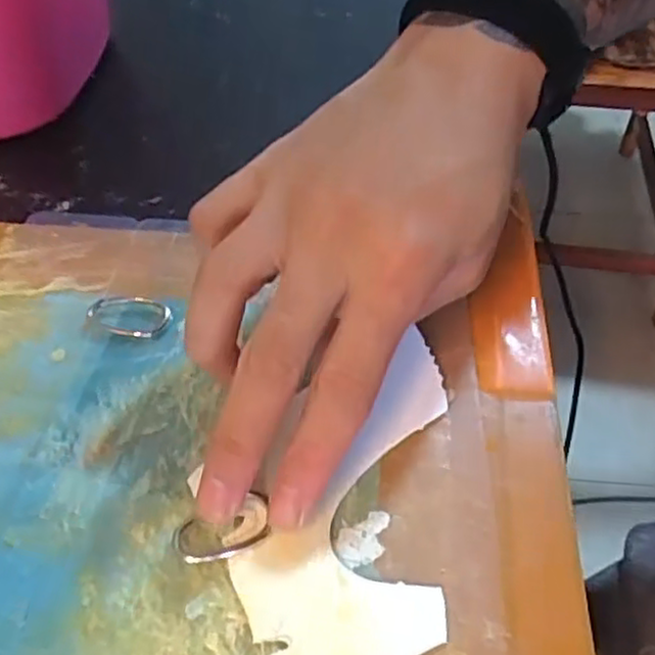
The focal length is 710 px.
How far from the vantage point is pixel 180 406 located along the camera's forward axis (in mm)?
269

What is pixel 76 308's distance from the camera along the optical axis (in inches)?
11.72

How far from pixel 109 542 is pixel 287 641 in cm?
6.7

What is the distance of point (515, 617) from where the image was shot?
0.223 m

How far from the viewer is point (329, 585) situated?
224 millimetres

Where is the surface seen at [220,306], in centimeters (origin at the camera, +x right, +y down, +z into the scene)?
(-3.4, -0.7, 22.5)

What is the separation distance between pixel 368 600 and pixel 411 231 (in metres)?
0.113

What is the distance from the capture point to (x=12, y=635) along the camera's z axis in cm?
21.9

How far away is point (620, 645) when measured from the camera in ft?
1.237

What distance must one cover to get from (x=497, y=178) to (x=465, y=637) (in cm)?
14.3

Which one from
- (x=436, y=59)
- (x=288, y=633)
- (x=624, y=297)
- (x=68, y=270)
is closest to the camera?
(x=288, y=633)

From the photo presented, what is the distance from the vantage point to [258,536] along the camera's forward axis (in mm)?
233

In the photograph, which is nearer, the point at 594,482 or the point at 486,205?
the point at 486,205

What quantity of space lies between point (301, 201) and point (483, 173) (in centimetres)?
6.1

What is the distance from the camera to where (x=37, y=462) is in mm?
255

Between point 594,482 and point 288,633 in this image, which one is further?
point 594,482

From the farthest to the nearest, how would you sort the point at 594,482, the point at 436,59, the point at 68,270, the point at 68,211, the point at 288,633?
1. the point at 594,482
2. the point at 68,211
3. the point at 68,270
4. the point at 436,59
5. the point at 288,633

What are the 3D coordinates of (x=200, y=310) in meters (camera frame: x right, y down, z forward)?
(-0.040, -0.006, 0.226)

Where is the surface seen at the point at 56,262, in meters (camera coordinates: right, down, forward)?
(-0.122, -0.030, 0.316)

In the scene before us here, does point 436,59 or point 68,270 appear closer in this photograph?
point 436,59

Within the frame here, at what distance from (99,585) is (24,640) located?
0.025m

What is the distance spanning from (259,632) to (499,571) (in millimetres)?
77

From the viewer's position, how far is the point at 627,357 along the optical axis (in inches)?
49.09
